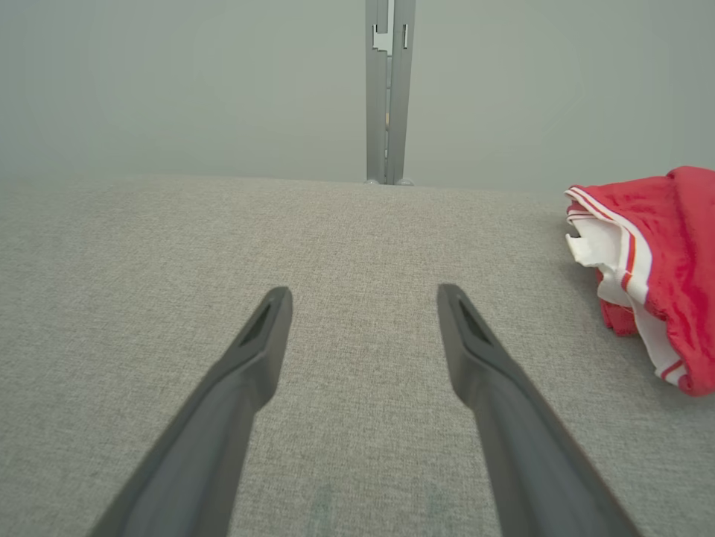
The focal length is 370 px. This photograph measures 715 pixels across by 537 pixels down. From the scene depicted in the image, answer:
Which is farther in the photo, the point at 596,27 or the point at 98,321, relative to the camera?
the point at 596,27

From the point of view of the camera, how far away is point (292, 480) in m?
0.165

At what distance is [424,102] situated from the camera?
0.652m

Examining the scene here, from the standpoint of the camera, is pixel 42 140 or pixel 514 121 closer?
pixel 514 121

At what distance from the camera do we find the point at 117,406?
19.3 cm

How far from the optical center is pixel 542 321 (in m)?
0.235

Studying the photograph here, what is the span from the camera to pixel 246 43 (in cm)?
62.2

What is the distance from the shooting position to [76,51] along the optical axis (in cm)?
65.3

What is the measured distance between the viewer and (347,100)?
0.663 meters

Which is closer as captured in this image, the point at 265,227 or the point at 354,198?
the point at 265,227

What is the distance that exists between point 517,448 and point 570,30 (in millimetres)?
708

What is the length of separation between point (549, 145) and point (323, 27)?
44.5 centimetres

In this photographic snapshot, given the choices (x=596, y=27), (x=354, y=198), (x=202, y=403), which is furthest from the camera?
(x=596, y=27)

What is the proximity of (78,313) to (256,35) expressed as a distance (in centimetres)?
56.4

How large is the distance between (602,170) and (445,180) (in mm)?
283

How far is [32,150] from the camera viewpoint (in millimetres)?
786

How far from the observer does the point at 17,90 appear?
0.707 metres

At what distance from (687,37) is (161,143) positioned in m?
0.941

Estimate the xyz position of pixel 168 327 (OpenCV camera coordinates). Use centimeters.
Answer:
(-12.1, 3.8, 23.3)

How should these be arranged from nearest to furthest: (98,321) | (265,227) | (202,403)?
(202,403)
(98,321)
(265,227)

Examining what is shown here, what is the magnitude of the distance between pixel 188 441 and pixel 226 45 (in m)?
0.729

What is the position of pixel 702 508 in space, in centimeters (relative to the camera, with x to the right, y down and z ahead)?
(15.1, 10.5, 15.4)

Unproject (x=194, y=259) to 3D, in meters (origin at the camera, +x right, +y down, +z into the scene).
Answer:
(-0.130, -0.007, 0.291)
